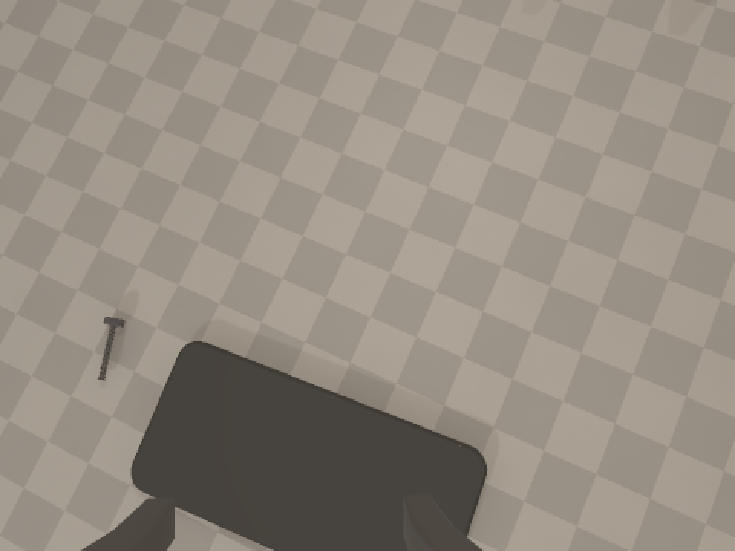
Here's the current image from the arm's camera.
Camera distance of the surface at (619,476)? A rough figure will do.
Around 0.27 m

Camera distance of the surface at (628,496)? A rough figure will do.
Around 0.27 m

Camera distance of the phone seen at (294,458)? A rough figure will do.
Around 0.27 m

Camera distance of the bolt seen at (109,340)? A rough figure will do.
Around 0.29 m

Camera distance of the surface at (193,231)? A rough figure will do.
Around 0.30 m

